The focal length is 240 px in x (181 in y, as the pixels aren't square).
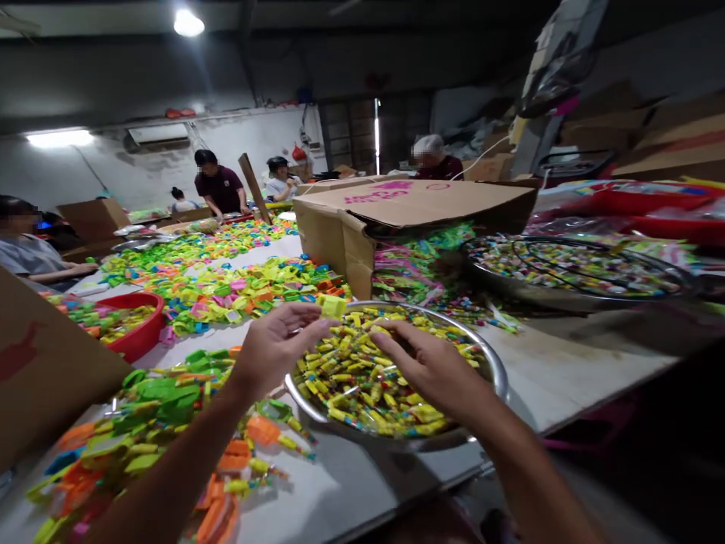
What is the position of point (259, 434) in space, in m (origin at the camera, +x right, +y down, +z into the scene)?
(-0.160, 0.338, 0.341)

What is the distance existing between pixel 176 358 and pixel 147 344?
0.367 ft

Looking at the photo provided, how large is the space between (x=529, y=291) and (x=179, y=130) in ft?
16.651

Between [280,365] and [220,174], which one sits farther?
[220,174]

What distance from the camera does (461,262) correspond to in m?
0.757

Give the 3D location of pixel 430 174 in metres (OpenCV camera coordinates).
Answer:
(0.491, -1.013, 2.035)

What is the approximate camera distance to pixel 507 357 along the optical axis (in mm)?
524

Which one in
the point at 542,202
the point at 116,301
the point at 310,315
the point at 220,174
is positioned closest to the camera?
the point at 310,315

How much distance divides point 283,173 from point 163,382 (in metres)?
2.729

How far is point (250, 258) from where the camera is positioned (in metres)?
1.155

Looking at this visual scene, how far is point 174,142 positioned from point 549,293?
5294 mm

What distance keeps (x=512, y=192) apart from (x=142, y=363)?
1146 millimetres

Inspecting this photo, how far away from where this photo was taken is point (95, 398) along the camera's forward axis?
355mm

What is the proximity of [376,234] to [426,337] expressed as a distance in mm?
525

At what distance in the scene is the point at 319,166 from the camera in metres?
5.111

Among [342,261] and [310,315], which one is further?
[342,261]

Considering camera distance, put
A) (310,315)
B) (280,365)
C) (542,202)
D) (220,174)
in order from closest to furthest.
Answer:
1. (280,365)
2. (310,315)
3. (542,202)
4. (220,174)

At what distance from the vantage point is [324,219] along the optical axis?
67.1 cm

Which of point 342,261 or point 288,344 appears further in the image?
point 342,261

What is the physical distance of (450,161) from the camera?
1942 mm

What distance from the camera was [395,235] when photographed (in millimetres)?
776

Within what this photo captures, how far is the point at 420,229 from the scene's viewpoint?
830 mm

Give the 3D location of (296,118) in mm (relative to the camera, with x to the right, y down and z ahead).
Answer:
(-1246, -3835, 4258)
